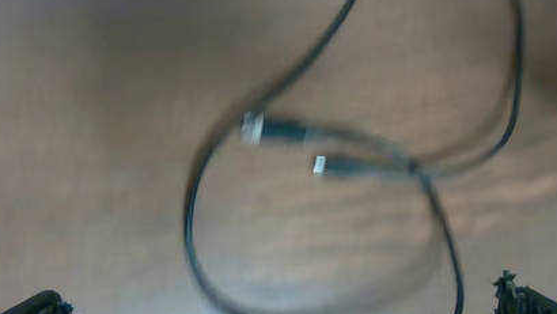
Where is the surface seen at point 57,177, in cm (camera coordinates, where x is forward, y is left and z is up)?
(25.3, 12.6, -1.2)

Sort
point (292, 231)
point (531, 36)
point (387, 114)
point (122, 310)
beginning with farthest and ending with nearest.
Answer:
point (531, 36), point (387, 114), point (292, 231), point (122, 310)

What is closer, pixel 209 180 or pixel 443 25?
pixel 209 180

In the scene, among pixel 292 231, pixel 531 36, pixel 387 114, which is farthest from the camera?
pixel 531 36

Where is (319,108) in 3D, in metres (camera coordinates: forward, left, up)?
(0.293, -0.028, 0.032)

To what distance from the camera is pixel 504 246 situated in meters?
0.312

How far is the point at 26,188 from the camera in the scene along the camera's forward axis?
0.248 meters

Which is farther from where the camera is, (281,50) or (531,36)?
(531,36)

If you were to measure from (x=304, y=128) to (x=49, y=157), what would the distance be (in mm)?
153

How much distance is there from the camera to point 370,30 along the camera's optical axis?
309 millimetres

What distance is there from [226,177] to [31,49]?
0.443ft

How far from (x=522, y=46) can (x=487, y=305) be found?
0.197 metres

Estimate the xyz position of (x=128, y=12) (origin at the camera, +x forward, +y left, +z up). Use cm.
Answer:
(27.3, 9.2, 8.9)

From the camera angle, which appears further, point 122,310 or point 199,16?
point 199,16

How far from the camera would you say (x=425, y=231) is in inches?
11.79

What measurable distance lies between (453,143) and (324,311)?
0.148 meters

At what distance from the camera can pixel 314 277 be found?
0.278 m

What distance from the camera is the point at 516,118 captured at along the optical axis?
1.075ft

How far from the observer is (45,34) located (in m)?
0.261

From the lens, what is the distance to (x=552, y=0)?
350 millimetres

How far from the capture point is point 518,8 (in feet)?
1.119

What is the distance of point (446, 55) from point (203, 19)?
0.576 ft

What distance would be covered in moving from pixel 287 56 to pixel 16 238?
0.635 ft
